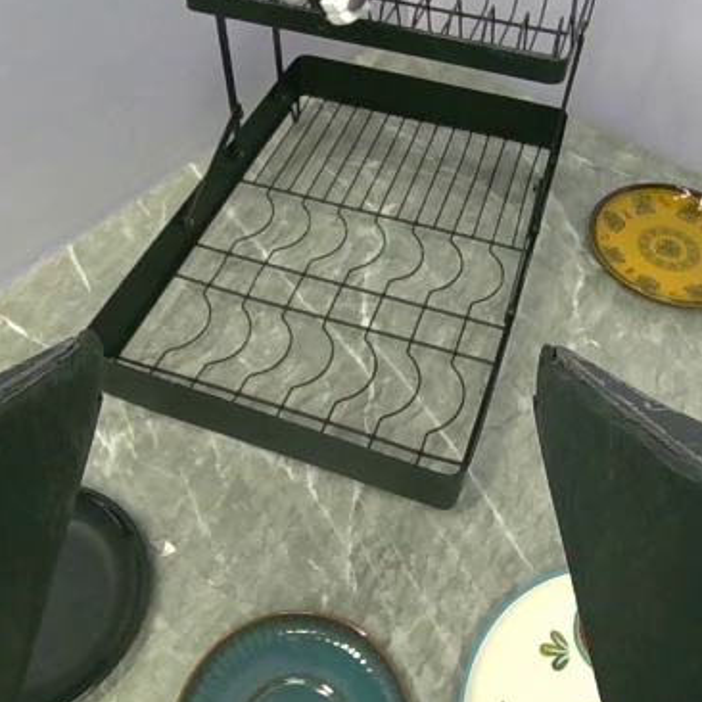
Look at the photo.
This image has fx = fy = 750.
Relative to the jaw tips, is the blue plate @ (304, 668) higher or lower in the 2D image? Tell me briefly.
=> The blue plate @ (304, 668) is lower in the 2D image.
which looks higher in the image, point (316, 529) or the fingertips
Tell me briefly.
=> In the image, the fingertips appear higher than point (316, 529).
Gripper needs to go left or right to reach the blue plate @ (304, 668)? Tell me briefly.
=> My answer: left.
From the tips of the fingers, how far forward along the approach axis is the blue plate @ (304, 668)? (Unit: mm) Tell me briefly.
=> The blue plate @ (304, 668) is 19 millimeters ahead.
